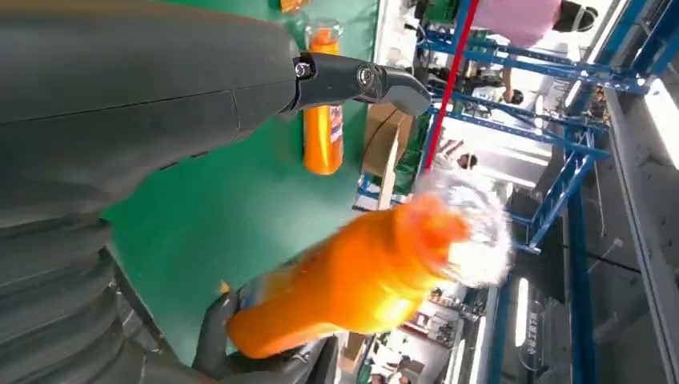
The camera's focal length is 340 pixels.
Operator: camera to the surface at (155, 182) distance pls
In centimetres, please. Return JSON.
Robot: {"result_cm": 38.3}
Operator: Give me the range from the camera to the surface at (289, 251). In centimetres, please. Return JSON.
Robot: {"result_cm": 82.4}
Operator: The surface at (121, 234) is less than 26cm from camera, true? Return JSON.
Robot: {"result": false}
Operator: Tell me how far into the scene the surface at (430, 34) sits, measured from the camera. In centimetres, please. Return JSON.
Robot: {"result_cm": 235.6}
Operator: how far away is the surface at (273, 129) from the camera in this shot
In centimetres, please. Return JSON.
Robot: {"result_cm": 58.5}
